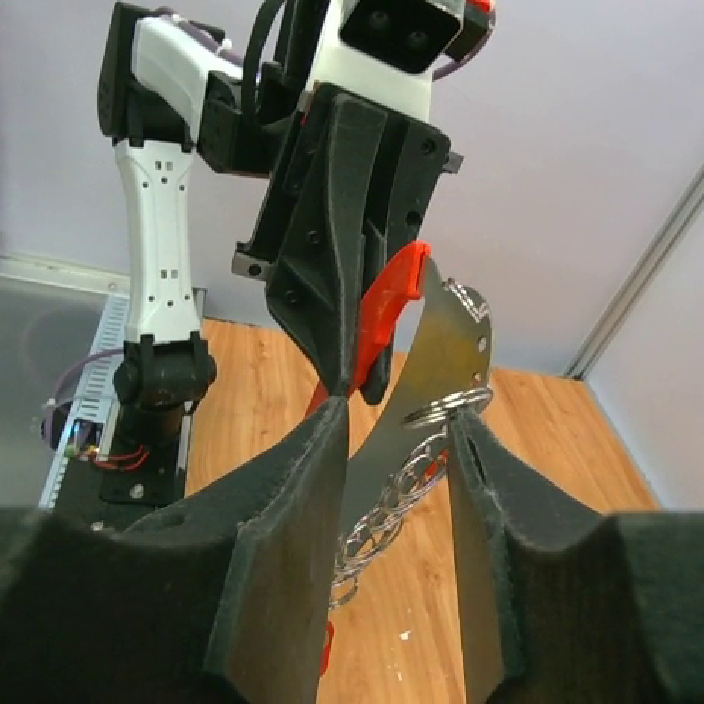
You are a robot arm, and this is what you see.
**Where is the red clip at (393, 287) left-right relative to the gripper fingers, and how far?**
0.003 m left, roughly.

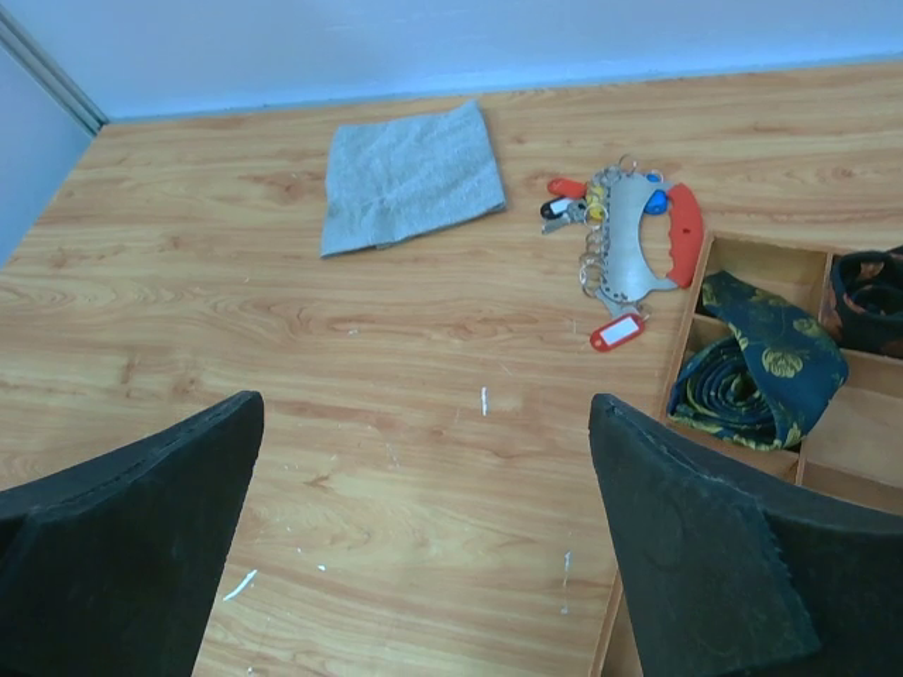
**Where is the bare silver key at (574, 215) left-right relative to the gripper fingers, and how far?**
0.133 m right, roughly.

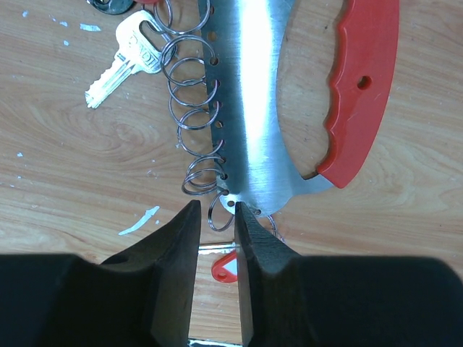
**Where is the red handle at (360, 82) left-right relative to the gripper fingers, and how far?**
0.070 m right, roughly.

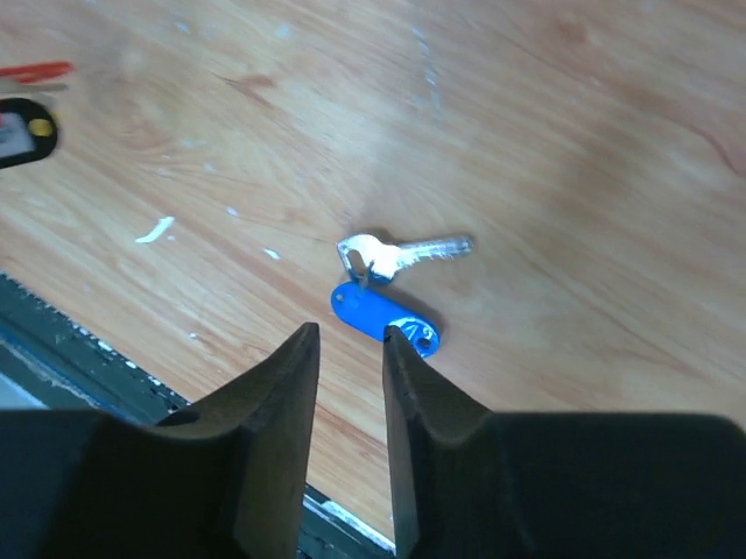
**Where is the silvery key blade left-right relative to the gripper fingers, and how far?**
0.013 m right, roughly.

